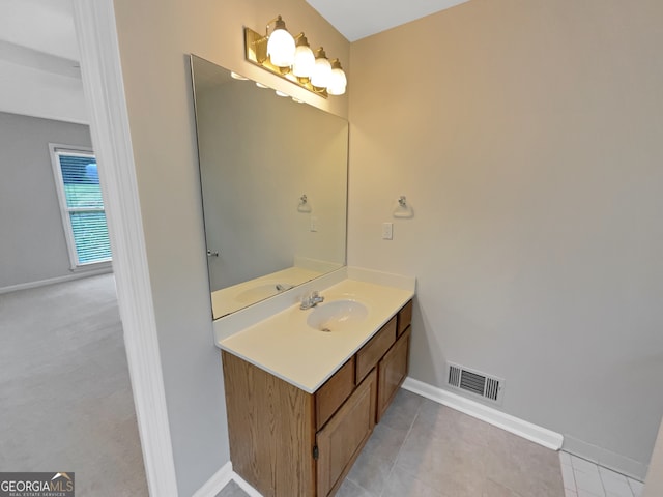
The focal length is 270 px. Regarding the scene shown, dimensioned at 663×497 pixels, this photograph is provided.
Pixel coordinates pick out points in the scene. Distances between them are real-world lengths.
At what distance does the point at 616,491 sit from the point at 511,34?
232 centimetres

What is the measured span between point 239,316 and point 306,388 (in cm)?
52

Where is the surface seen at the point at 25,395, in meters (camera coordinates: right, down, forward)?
(-2.17, 1.04, 1.91)

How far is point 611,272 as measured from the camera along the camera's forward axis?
1300 millimetres

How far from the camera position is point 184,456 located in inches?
45.7

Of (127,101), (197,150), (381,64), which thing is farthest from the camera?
(381,64)

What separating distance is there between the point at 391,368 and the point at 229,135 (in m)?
1.54

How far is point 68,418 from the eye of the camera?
1.72m

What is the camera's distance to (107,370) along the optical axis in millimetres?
2184

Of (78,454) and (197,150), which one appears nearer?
(197,150)

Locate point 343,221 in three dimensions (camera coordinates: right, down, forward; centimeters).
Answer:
(9, -21, 203)

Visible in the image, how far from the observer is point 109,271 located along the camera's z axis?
4.95m

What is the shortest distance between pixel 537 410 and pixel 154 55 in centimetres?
249

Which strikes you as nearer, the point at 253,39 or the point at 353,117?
the point at 253,39

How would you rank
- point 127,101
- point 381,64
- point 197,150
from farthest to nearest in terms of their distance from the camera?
point 381,64 > point 197,150 > point 127,101

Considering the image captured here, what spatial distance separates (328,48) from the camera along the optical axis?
165 cm

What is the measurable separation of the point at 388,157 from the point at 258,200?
3.00 feet

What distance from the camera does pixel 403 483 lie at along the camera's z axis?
4.41 ft

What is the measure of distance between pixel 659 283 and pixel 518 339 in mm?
643

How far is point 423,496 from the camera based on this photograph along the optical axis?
128cm

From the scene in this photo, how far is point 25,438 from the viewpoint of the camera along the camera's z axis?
5.17 feet

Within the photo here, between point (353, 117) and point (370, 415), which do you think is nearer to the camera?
point (370, 415)

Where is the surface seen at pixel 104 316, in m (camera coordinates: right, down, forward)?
(-2.62, 0.78, 3.12)
